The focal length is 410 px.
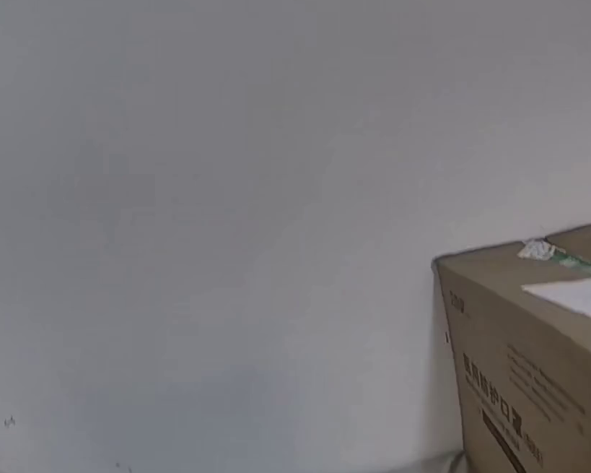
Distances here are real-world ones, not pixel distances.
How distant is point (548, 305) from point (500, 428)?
0.294 m

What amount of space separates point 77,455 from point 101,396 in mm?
232

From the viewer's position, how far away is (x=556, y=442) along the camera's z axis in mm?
416

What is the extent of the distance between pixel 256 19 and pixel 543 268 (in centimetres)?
75.1

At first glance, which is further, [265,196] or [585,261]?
[265,196]

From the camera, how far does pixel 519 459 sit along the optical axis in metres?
0.544

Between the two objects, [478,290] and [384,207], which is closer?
[478,290]

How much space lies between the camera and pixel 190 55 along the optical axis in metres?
0.866

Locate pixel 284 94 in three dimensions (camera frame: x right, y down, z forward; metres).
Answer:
(-0.017, -0.308, 0.873)

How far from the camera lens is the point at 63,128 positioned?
2.894 ft

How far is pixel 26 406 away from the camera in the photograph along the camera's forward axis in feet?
3.054

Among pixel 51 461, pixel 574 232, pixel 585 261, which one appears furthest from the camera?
pixel 51 461

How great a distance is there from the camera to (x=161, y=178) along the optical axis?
0.891m

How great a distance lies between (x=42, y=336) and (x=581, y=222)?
55.01 inches

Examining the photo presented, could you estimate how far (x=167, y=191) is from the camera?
35.18 inches

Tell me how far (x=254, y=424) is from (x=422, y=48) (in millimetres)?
964

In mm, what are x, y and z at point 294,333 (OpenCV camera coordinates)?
(-2, 219, 912)

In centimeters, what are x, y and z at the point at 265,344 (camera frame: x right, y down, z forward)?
(-6.8, 24.6, 91.4)

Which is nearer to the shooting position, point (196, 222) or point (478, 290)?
point (478, 290)

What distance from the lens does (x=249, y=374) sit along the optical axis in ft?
3.012

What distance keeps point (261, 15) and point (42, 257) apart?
2.522ft

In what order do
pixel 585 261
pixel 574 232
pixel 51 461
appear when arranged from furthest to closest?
pixel 51 461 > pixel 574 232 > pixel 585 261

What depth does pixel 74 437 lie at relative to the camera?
934 millimetres
